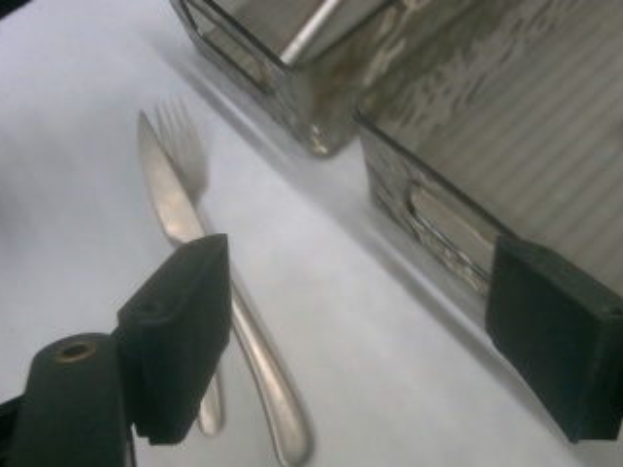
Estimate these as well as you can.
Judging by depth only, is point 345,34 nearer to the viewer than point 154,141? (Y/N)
Y.
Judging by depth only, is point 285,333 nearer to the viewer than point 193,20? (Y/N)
Y.
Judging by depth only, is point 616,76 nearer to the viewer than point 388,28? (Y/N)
N.
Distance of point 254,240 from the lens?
Around 243 mm.
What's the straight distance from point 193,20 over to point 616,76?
Looks like 252 mm.
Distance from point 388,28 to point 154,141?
Straight line: 160 mm.
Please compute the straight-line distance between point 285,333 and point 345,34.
Best guess: 147 mm.
